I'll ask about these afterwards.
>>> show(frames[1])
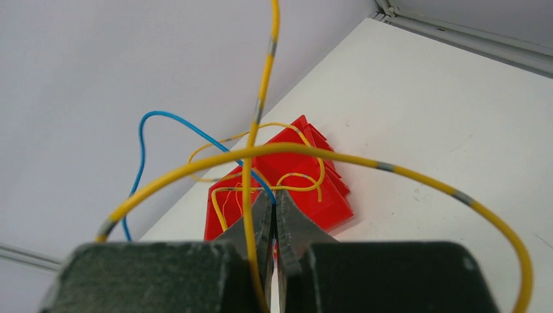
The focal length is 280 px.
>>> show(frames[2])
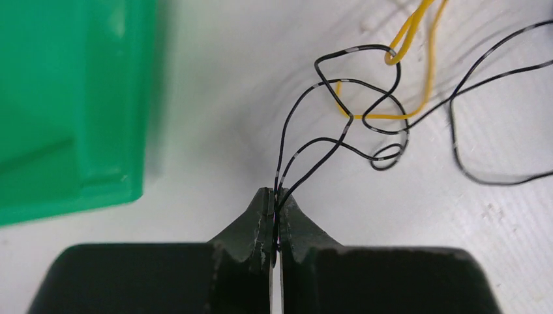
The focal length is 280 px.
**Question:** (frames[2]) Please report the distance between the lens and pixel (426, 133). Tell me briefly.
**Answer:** 13.5cm.

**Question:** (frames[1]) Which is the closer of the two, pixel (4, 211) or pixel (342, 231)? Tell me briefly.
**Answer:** Pixel (342, 231), it seems.

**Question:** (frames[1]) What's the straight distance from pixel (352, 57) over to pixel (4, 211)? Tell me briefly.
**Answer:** ~98.7cm

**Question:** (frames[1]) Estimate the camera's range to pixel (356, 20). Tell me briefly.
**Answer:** 66.9cm, roughly.

